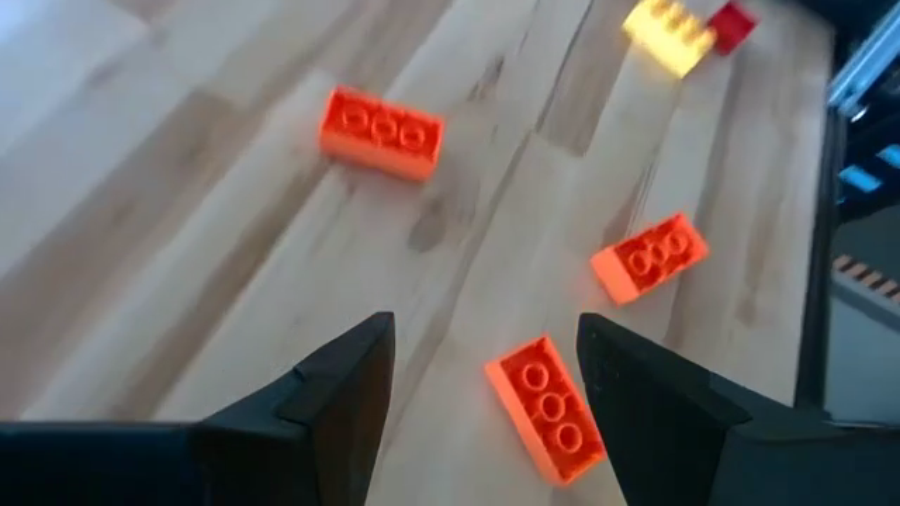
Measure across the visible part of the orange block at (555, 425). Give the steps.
Actual span ≈ 6.3 cm
Endpoints: (515, 351), (582, 473)
Span in pixels = sqrt((582 - 515)^2 + (473 - 351)^2) = 139 px
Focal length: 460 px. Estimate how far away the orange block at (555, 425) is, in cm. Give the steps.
Distance from the camera = focal length * actual span / span in pixels = 460 * 6.3 / 139 = 20.8 cm
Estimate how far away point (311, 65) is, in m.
0.274
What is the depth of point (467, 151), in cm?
28.1
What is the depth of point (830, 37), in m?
0.434
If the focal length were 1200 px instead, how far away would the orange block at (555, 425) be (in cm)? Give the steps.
Distance from the camera = focal length * actual span / span in pixels = 1200 * 6.3 / 139 = 54.4 cm
